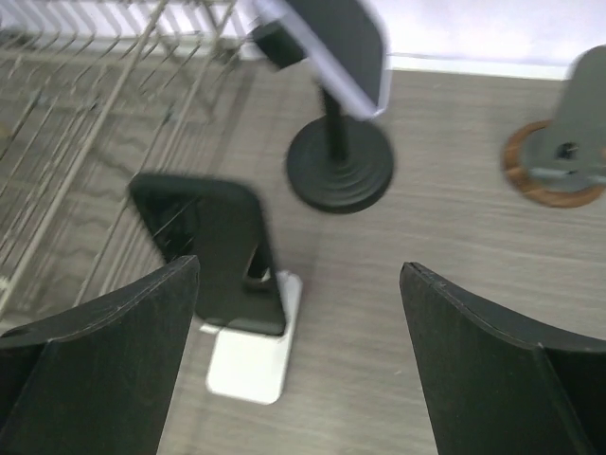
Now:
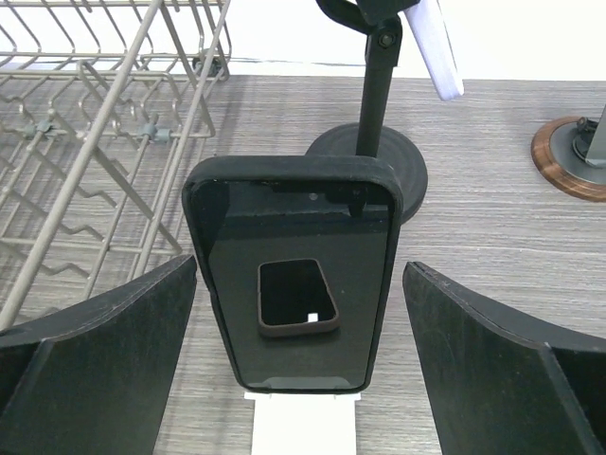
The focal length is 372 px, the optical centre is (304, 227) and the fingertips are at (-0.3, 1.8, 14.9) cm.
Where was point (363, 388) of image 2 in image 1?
[281, 335]
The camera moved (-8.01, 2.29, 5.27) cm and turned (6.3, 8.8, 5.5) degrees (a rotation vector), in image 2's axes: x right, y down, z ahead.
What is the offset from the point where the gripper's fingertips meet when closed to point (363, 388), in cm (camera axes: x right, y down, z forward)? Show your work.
Match in image 1: (281, 335)
Lens distortion: small
With the camera's turn undone = (281, 335) rotated by (-6.3, -8.8, -5.5) degrees = (234, 388)
Parallax in x = 234 − 363 = -129 px
Pixels from centre = 234 − 304 = -70 px
Depth = (focal length × move right − pixels from centre × move ahead) ÷ parallax = (372 × (-8.01) − (-70) × 5.27) ÷ (-129) = (-2979.72 − (-368.9)) ÷ (-129) = -2610.82 ÷ (-129) = 20.2 cm
Right of the camera = (x − centre x) × depth ÷ focal length = (363 − 304) × 20.2 ÷ 372 = 3.2 cm
Down from the camera = (y − centre y) × depth ÷ focal length = (388 − 227) × 20.2 ÷ 372 = 8.7 cm
Offset = (right, down, depth) − fingertips = (3.2, 8.7, 20.2) − (-0.3, 1.8, 14.9) = (3.5, 6.9, 5.3) cm
Would closing now pinch that exact spot? no
